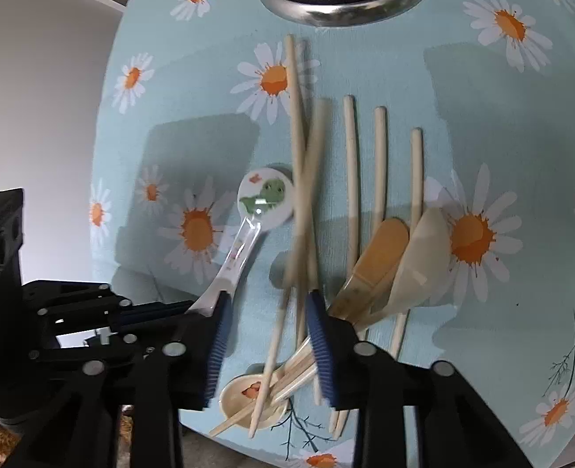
Q1. depth from camera for the white ceramic spoon located at (244, 239)
Report lengths in cm.
A1. 15

Q2. Could you estimate how far pixel (173, 320) is from the camera in cm?
A2. 14

Q3. what is distance of pixel (368, 155) to the camera
Report lengths in cm.
A3. 12

Q4. Tell me the distance between the camera and pixel (474, 166). Report lengths in cm.
A4. 10

Q5. Please determine how far apart the white ceramic spoon located at (244, 239) and pixel (352, 400) are. Report lengths in cm.
A5. 11

Q6. Depth to pixel (240, 204), please. Report lengths in cm.
A6. 15

Q7. Depth-wise, which is further back, pixel (352, 400) or pixel (225, 261)?
A7. pixel (225, 261)

Q8. Distance of pixel (156, 262) from the lens in cm?
A8. 18

